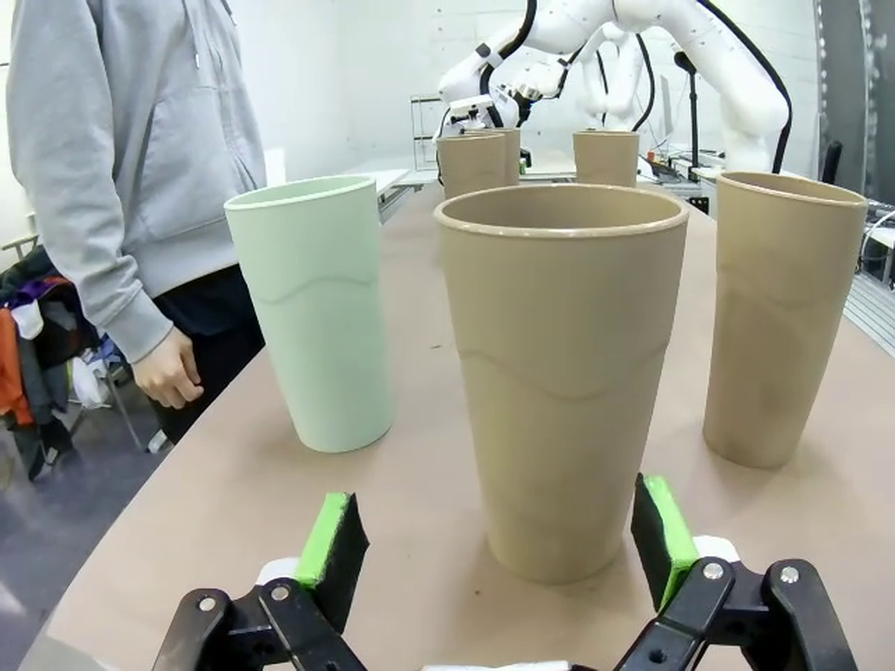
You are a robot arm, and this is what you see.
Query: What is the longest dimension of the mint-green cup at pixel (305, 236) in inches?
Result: 6.9 inches.
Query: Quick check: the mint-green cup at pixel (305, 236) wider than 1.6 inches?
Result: Yes.
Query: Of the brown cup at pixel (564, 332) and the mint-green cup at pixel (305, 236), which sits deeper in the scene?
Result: The mint-green cup.
